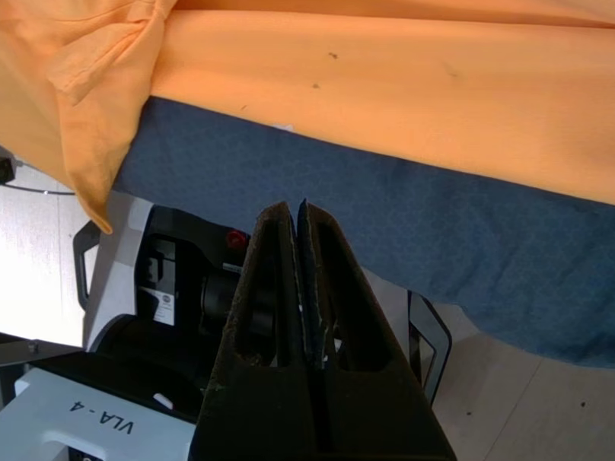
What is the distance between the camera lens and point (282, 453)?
7.0cm

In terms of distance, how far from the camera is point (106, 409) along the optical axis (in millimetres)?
398

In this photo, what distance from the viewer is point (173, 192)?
0.289m

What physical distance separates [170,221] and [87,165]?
16.20 inches

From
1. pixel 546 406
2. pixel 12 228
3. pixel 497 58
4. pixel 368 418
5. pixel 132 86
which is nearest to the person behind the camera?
pixel 368 418

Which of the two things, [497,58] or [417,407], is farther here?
[497,58]

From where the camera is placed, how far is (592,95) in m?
0.180

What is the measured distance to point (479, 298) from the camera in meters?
0.267

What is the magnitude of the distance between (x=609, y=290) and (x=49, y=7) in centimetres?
28.0

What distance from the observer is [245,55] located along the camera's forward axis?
0.677 ft

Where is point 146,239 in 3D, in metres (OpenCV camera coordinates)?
(-0.239, 0.013, 0.705)

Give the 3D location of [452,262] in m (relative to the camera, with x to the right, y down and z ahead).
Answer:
(0.072, 0.016, 0.255)

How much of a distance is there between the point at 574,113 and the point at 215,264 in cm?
55.2

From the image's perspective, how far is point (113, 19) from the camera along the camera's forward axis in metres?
0.202

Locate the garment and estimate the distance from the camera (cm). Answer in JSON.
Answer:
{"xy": [446, 88], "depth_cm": 19.4}

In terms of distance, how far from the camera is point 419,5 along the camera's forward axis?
0.187m

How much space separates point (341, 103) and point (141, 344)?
39.8cm

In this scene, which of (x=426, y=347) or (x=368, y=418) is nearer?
(x=368, y=418)
